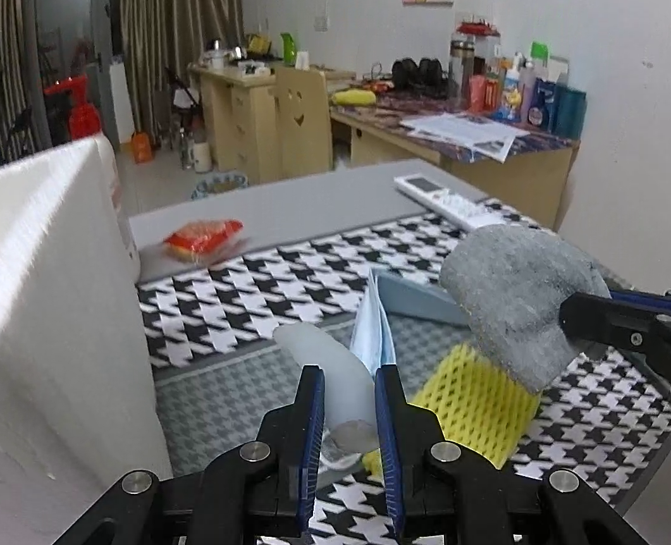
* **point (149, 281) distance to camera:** 0.347 m
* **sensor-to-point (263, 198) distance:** 0.495 m
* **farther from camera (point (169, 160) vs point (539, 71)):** Point (169, 160)
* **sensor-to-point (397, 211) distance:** 0.467 m
